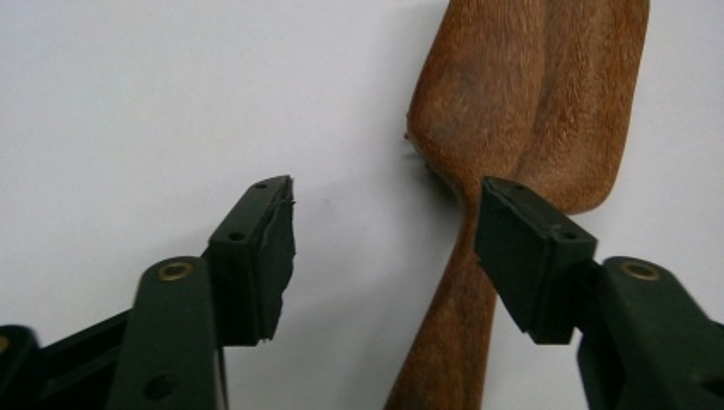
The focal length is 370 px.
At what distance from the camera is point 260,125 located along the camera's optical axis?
16.7 centimetres

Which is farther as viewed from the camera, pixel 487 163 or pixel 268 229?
pixel 487 163

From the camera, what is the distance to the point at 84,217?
0.465ft

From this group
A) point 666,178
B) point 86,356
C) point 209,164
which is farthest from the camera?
point 666,178

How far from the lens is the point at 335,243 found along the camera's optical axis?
148mm

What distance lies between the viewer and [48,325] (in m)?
0.125

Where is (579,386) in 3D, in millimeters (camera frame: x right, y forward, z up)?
(81, 136, -67)

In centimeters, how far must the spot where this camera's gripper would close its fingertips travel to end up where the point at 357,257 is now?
4.2

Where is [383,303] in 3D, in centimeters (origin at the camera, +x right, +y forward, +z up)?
(0.8, 14.1, -3.7)

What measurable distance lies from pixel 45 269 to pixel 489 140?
0.546 ft

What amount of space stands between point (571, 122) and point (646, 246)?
0.241ft

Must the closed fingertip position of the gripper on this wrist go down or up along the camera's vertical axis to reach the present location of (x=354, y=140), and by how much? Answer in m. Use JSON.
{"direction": "up", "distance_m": 0.031}

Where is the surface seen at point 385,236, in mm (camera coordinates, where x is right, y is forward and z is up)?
(9, 152, -13)

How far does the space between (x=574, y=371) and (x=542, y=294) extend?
0.086 m

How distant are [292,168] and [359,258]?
49mm

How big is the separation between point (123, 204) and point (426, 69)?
0.131 m

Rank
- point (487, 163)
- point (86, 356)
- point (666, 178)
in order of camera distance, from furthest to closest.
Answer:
1. point (666, 178)
2. point (487, 163)
3. point (86, 356)

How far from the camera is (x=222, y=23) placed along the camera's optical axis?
0.623 ft

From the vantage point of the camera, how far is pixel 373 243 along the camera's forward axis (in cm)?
15.0

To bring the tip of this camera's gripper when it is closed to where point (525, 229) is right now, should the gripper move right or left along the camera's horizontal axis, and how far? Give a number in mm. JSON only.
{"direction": "right", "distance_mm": 26}

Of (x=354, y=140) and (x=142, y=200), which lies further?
(x=354, y=140)

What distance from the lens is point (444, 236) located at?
155 millimetres

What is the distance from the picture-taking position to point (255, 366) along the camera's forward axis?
12.7 centimetres

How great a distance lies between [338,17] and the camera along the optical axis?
19.9 cm

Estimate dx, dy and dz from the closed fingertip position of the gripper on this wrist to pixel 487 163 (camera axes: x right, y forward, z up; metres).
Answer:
(0.035, 0.020, 0.017)

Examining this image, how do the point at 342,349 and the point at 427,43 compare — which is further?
the point at 427,43
